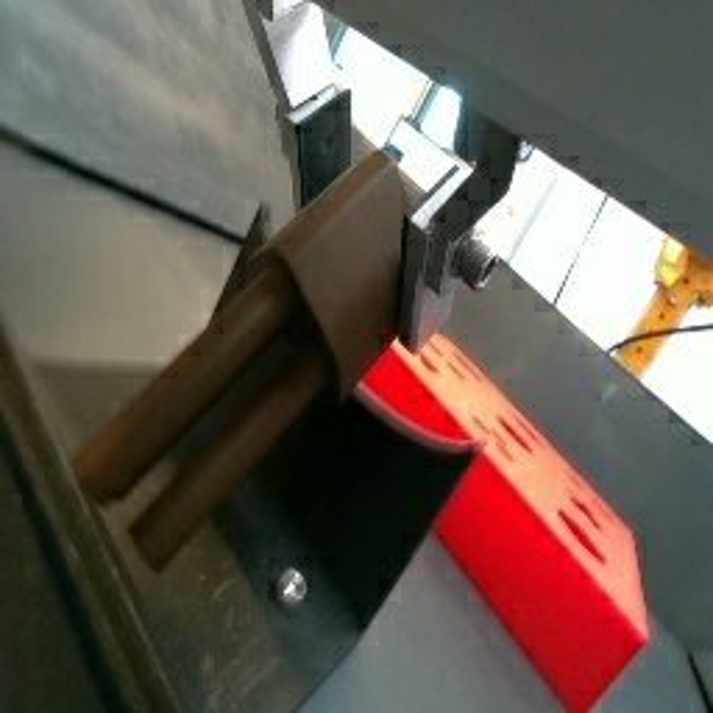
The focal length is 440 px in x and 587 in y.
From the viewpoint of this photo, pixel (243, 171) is 17in away.
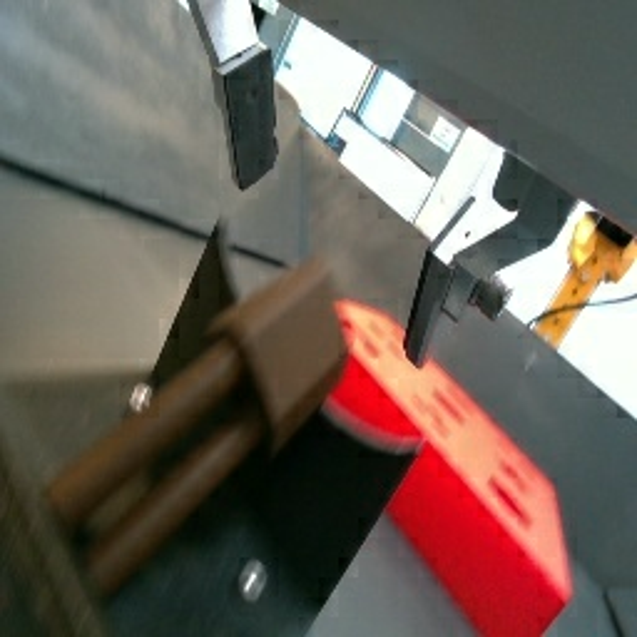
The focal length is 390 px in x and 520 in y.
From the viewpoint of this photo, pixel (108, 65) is 13in away.
